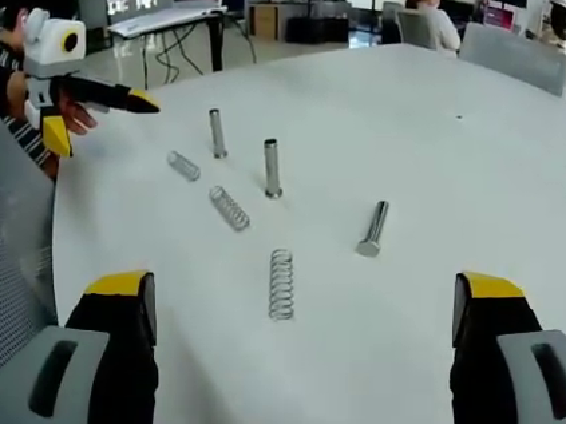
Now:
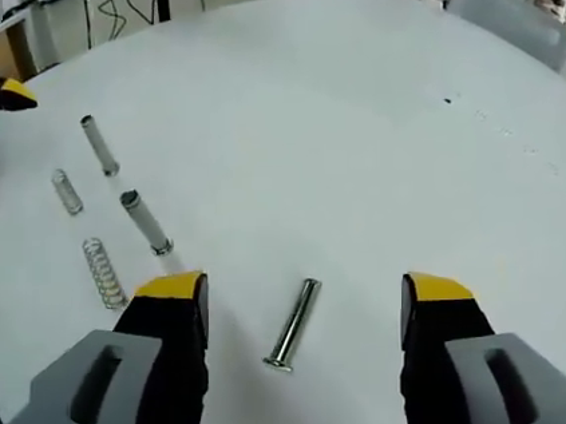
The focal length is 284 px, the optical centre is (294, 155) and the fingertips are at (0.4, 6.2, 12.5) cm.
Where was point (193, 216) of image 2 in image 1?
[292, 177]
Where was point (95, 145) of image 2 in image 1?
[215, 132]
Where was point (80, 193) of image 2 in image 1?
[196, 167]
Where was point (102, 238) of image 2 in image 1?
[223, 191]
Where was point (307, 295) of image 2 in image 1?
[380, 207]
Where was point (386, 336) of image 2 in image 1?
[441, 239]
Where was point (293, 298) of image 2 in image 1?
[372, 211]
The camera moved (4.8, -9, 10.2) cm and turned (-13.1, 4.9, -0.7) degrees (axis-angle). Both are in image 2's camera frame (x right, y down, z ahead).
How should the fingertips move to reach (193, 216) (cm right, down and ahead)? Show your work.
Same point in image 1: (292, 177)
Lens distortion: small
Without the rotation = (292, 177) rotated by (13.1, -4.9, 0.7) degrees = (268, 111)
Shift in y = 111 − 216 = -105 px
Pixels from centre = 111 − 155 = -44 px
Depth = (focal length × move down − pixels from centre × move ahead) / shift = (284 × (-9) − (-44) × 10.2) / (-105) = (-2556 − (-448.8)) / (-105) = -2107.2 / (-105) = 20.1 cm
Right of the camera ≈ -7.6 cm
Down from the camera ≈ 4.6 cm
From the fingertips = (right, down, depth) − fingertips = (-7.6, 4.6, 20.1) − (0.4, 6.2, 12.5) = (-8.0, -1.6, 7.6) cm
If I closed now, would that point be between the fingertips? no
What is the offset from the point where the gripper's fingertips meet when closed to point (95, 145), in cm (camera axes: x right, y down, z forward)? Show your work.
Same point in image 1: (215, 132)
Lens distortion: too large to triangulate
Estimated depth ≈ 18.8 cm
Right of the camera ≈ -16.0 cm
Down from the camera ≈ -0.8 cm
From the fingertips = (right, down, depth) − fingertips = (-16.0, -0.8, 18.8) − (0.4, 6.2, 12.5) = (-16.4, -7.0, 6.3) cm
If I closed now, would that point be between the fingertips? no
